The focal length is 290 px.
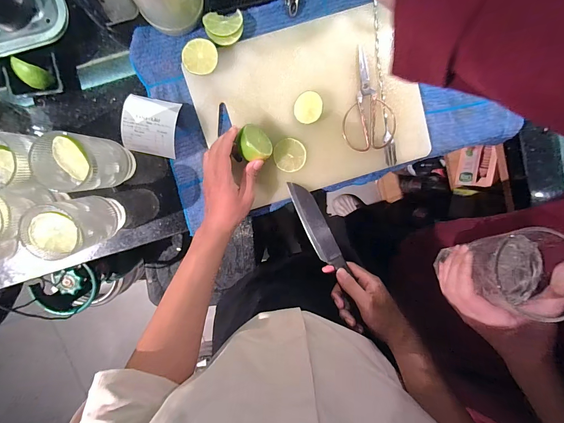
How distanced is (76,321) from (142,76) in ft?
4.10

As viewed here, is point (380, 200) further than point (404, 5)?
Yes

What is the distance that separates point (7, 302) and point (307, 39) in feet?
2.87

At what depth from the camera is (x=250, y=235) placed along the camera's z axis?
2.747 ft

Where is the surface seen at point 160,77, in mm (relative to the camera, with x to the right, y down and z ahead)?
(-183, -203, 441)

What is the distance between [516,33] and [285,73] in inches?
11.70

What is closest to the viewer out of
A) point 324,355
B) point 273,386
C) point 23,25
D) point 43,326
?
point 273,386

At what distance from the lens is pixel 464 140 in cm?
48.5

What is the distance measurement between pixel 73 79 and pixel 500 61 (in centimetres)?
54.1

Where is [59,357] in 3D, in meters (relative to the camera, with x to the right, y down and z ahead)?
(-0.940, 0.616, 1.239)

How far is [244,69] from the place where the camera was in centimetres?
43.7

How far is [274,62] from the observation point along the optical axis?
1.434ft

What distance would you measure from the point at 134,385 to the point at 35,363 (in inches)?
53.40

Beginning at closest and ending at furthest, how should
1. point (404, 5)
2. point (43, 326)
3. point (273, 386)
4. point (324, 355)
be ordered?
point (404, 5), point (273, 386), point (324, 355), point (43, 326)

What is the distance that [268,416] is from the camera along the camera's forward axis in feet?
0.77

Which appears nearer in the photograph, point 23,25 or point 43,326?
point 23,25

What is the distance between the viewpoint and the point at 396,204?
1226 millimetres

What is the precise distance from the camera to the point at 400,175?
3.678 ft

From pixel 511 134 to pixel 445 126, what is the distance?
0.378 ft

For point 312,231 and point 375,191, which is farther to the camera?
point 375,191

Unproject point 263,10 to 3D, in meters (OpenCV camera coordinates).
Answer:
(-0.027, -0.296, 0.431)

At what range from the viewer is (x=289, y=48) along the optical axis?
0.43 metres

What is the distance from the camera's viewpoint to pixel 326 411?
0.788ft
